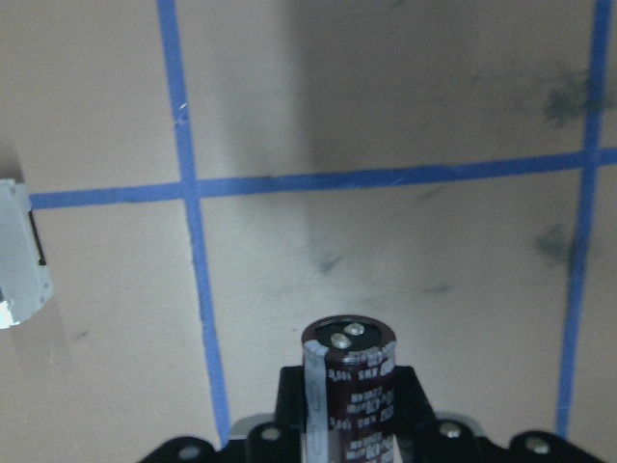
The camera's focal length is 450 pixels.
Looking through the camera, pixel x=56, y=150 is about 24.7 cm away.
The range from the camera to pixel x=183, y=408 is 29.3 cm.
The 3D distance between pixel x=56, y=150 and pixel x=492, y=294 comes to 26.9 cm.
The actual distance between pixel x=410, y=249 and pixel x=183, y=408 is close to 18.0 cm.
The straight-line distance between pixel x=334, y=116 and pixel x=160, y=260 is 13.2 cm.
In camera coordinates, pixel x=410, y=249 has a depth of 26.7 cm.
